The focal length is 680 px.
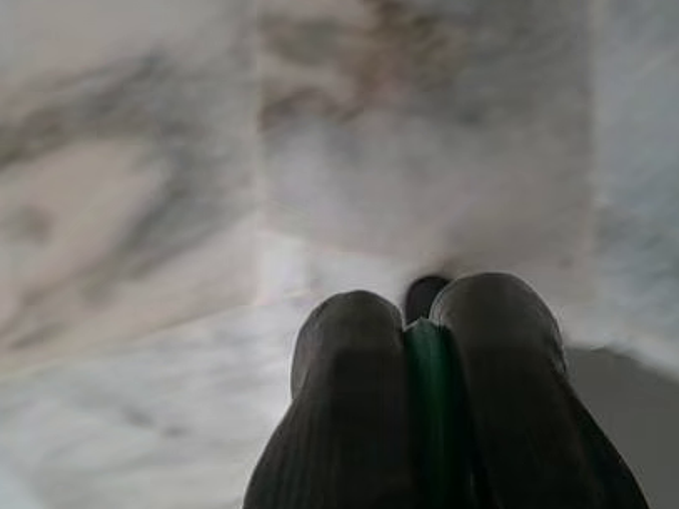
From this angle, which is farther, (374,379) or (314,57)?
(314,57)

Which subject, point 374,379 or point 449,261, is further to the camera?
point 449,261

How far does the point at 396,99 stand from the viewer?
0.631m

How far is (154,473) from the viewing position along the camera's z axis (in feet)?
2.213

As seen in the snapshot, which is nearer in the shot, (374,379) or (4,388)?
(374,379)

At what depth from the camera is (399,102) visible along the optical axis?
0.631 metres

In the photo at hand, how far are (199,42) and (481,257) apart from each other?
1.090 ft

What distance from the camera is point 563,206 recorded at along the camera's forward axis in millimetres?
621

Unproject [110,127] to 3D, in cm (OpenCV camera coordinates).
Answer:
(-21.8, -12.0, 66.1)

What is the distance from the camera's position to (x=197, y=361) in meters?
0.662

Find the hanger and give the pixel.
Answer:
(432, 464)

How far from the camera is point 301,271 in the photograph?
25.50 inches

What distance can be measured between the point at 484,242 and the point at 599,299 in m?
0.120

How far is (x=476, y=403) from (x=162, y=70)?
0.641 metres

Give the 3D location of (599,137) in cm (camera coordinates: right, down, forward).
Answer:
(23.9, -10.7, 61.5)

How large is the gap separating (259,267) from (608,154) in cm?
34.2

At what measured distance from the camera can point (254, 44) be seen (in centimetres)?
64.2

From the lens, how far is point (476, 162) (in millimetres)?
627
